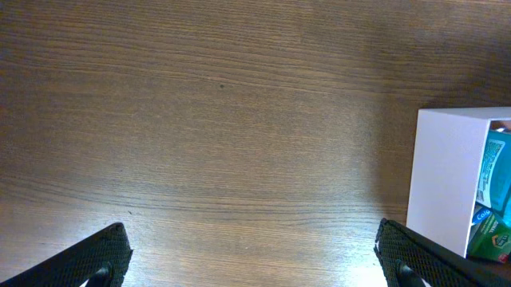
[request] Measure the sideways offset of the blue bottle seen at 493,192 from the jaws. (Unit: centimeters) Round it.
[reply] 20 cm to the right or so.
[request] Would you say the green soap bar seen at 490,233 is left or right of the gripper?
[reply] I'd say right.
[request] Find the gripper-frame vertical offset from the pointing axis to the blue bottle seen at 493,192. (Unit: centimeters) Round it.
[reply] For the arm to point straight at the blue bottle seen at 493,192, its up/down shift in the gripper's own frame is 6 cm down.
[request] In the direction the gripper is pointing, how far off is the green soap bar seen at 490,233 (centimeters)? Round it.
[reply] 15 cm.
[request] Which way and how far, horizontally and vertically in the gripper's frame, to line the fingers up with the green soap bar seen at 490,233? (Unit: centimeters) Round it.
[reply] Move the gripper 27 cm to the right and 15 cm down.
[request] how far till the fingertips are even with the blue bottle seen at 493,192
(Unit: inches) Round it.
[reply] 4 in more.
